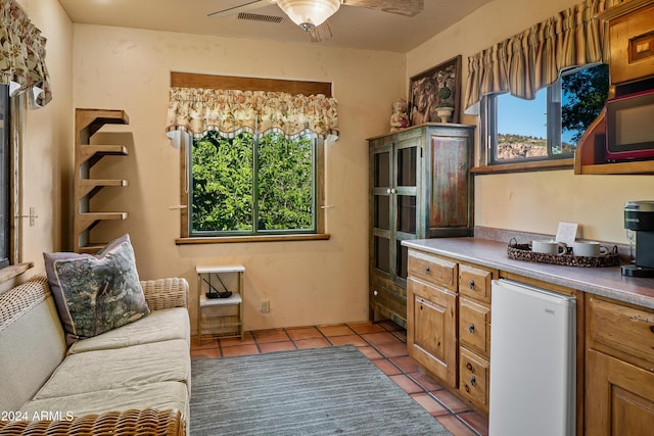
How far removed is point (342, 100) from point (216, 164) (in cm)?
134

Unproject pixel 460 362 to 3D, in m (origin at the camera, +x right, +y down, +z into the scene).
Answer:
(0.77, 0.84, 2.75)

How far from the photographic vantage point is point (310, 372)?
10.9 feet

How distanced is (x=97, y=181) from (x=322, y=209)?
1.96m

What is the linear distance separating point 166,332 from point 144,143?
2015 mm

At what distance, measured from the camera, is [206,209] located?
4.27 m

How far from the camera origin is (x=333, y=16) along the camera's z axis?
3.72 metres

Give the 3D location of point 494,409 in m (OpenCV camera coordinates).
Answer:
(0.82, 0.94, 2.33)

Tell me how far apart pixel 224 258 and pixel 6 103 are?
214 centimetres

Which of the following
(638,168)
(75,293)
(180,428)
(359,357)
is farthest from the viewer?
(359,357)

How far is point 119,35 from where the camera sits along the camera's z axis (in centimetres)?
397

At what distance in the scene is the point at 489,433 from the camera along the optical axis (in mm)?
2355

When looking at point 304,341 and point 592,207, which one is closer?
point 592,207

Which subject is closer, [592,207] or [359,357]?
[592,207]

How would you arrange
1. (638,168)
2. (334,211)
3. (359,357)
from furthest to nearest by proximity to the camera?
(334,211)
(359,357)
(638,168)

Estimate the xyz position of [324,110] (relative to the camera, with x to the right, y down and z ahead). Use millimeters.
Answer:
(-24, -992, 4395)

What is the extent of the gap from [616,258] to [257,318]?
2988 millimetres

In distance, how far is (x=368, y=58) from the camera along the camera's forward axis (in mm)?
4605

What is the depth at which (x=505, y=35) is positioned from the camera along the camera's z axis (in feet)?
10.8

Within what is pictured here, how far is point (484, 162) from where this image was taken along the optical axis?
3551mm

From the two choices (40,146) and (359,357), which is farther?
(359,357)

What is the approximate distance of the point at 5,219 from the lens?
254cm

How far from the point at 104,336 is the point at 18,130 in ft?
4.00
